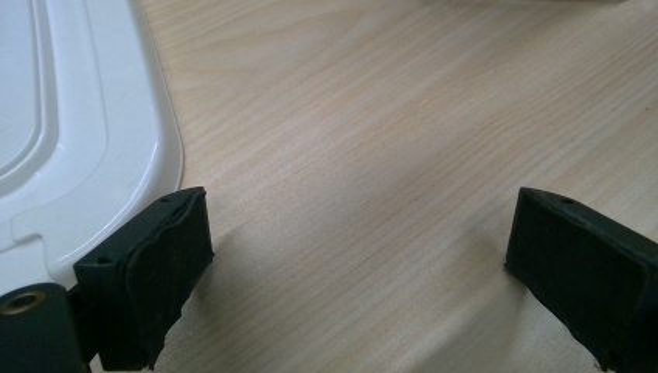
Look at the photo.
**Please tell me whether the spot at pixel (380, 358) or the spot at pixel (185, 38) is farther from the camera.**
the spot at pixel (185, 38)

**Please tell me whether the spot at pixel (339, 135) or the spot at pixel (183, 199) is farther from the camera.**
the spot at pixel (339, 135)

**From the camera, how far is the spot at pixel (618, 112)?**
about 126 millimeters

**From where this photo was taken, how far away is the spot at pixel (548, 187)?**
about 113 millimeters

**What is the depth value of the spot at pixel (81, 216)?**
about 103 millimeters

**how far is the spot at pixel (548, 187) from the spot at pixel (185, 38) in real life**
about 155 millimeters

